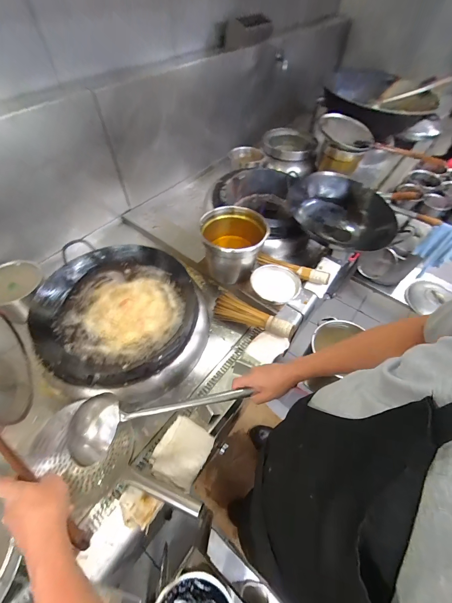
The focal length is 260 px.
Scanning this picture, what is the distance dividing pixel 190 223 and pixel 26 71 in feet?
2.302

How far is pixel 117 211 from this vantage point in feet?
3.971

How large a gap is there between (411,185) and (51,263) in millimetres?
1608

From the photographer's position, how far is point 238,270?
90.5cm

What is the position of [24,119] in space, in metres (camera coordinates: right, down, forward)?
(-0.665, -0.602, 0.847)

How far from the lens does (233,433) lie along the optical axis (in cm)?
131.5

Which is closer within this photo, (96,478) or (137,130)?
(96,478)

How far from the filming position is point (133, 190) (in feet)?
5.734

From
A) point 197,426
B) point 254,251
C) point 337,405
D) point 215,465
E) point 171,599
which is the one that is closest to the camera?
point 337,405

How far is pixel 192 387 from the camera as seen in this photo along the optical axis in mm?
791

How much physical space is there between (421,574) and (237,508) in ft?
4.281

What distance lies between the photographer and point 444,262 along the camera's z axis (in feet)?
4.028

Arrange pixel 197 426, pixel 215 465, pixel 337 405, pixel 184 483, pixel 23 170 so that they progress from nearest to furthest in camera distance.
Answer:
pixel 337 405
pixel 184 483
pixel 197 426
pixel 23 170
pixel 215 465

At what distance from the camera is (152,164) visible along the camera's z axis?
5.440 ft

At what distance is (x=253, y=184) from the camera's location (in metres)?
1.235

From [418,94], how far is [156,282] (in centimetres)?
173.9

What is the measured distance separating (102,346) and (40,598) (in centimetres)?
47.8

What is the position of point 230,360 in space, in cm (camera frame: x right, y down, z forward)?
(1.6, 19.3, 84.5)

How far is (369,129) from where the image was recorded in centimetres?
130.0

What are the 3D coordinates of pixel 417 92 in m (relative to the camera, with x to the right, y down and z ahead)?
(1.037, -1.127, 1.387)

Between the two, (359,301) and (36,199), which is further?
(359,301)

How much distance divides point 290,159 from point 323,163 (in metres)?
0.212

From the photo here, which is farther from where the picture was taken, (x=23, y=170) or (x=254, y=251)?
(x=23, y=170)
